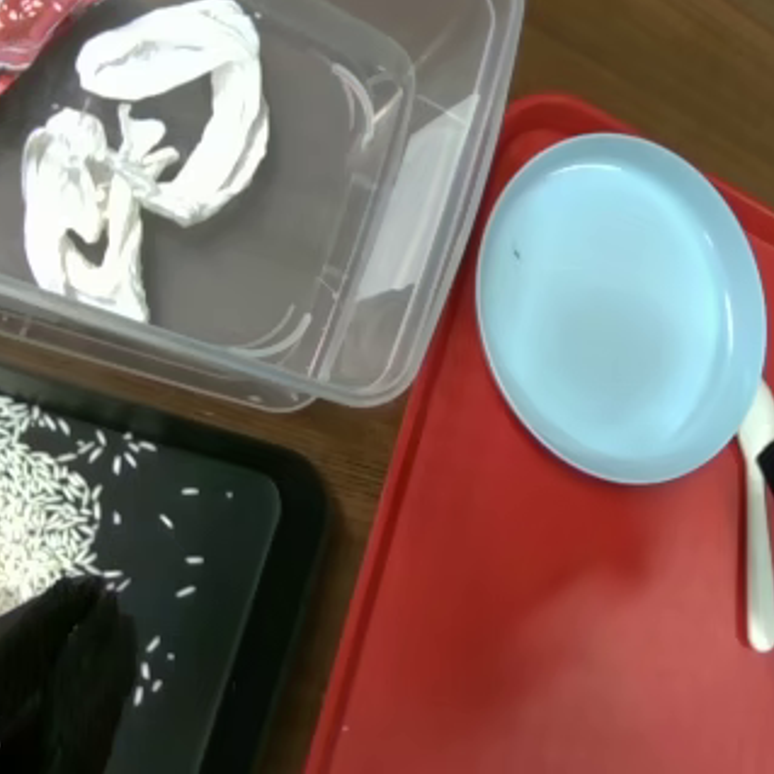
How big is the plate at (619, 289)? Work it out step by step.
Actual span ≈ 18.6 cm
Opposite edges: (622, 137), (622, 481)
Apparent span = 481 - 137 = 344 px
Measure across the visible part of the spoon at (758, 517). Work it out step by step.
Actual span ≈ 14.8 cm
Opposite edges: (758, 389), (758, 651)
Apparent span = 651 - 389 = 262 px
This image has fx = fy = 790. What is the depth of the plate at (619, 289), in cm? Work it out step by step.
Depth = focal length * actual span / apparent span = 790 * 18.6 / 344 = 42.7 cm
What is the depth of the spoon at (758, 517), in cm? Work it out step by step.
Depth = focal length * actual span / apparent span = 790 * 14.8 / 262 = 44.6 cm
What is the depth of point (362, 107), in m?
0.372
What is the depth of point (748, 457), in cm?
45.4
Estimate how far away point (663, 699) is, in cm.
40.9
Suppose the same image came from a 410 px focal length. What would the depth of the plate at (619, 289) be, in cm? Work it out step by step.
Depth = focal length * actual span / apparent span = 410 * 18.6 / 344 = 22.2 cm
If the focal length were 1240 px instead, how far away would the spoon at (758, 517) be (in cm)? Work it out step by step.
Depth = focal length * actual span / apparent span = 1240 * 14.8 / 262 = 70.0 cm
